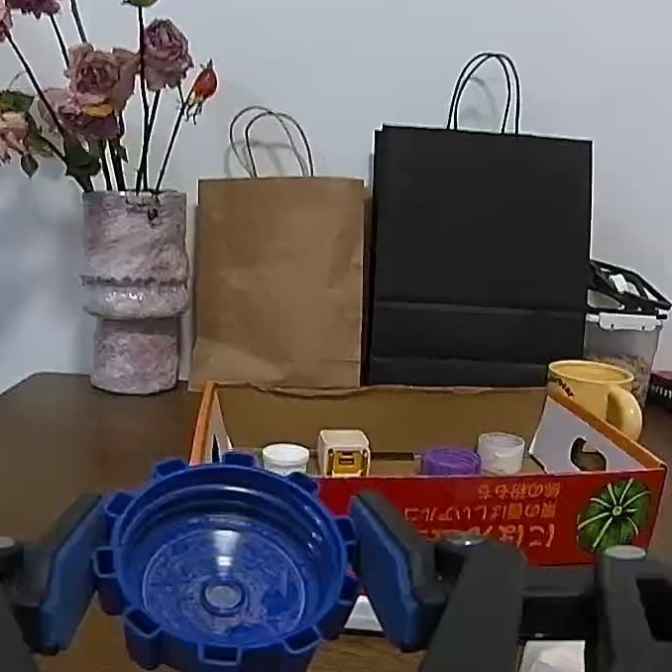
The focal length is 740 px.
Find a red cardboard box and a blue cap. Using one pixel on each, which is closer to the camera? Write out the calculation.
Red cardboard box: pixel (585, 490), depth ≈ 44.4 cm
Blue cap: pixel (222, 566), depth ≈ 13.8 cm
Depths: 13.8 < 44.4
Closer: blue cap
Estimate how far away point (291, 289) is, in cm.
87.5
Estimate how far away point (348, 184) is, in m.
0.86
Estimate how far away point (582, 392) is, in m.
0.68
